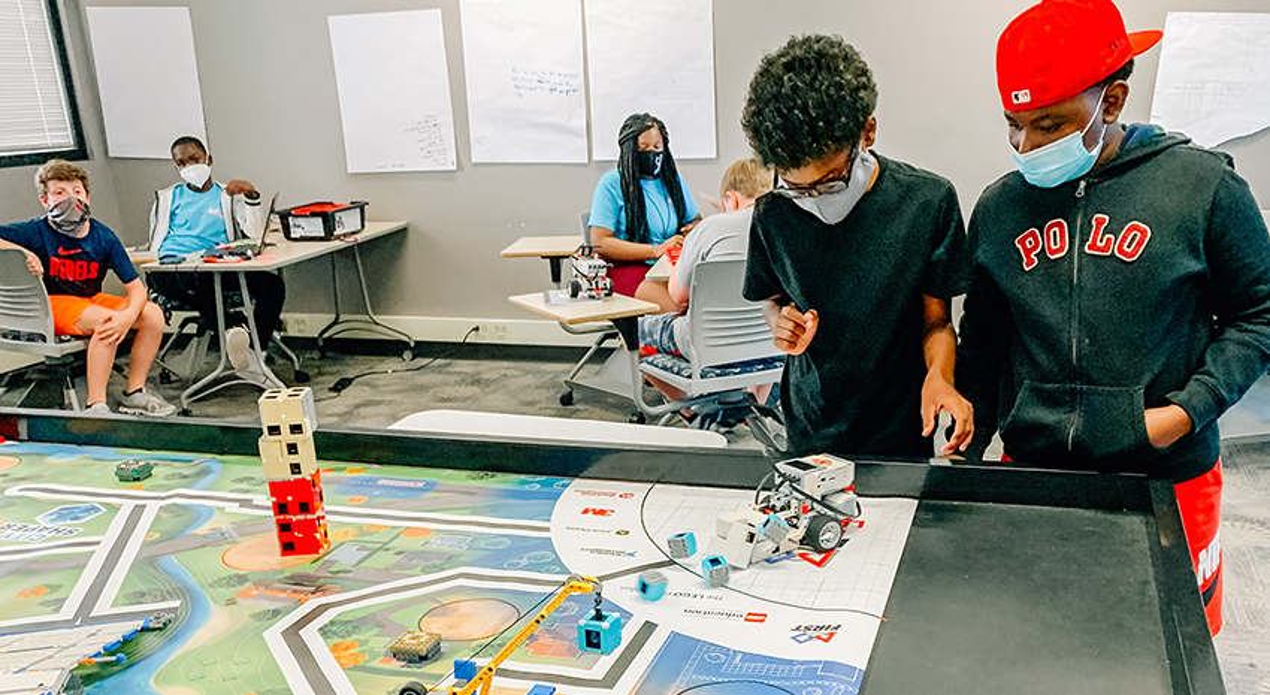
[request] Please tell me whether pixel x=523, y=464 or the red lego tower at x=293, y=471 is farther from the camera.
[reply] pixel x=523, y=464
[request] For this image, is the camera closer to the power cord on floor at x=425, y=365 or not, when compared with the gray face mask at x=844, y=196?
[reply] no
[request] Out of the blue face mask at x=1061, y=157 and pixel x=540, y=192, which is closer in?
[reply] the blue face mask at x=1061, y=157
[request] Compute the depth of the eyeglasses at x=816, y=186 in camera coordinates. [m]
[reply] 1.61 meters
[request] How far away does the lego robot at x=791, y=511 sit from the point where this was shot in m?
[reply] 1.45 meters
